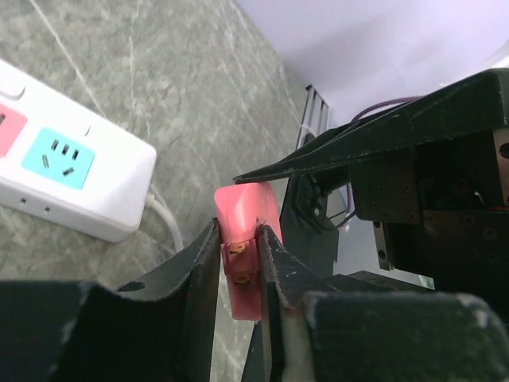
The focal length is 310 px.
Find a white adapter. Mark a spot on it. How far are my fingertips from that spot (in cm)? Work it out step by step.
Where the fingertips would meet: at (241, 230), depth ≈ 14.9 cm
White adapter: at (75, 171), depth ≈ 19.6 cm
Forward = object depth - fingertip depth = 19.6 - 14.9 = 4.7 cm
Right of the fingertips ≈ -10.7 cm
Down from the fingertips ≈ -3.1 cm
Straight-line distance = √(forward² + right² + down²) = √(4.7² + (-10.7)² + (-3.1)²) = 12.1 cm
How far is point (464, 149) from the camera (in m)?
0.142
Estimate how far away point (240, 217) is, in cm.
13.7
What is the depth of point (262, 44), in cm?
60.0
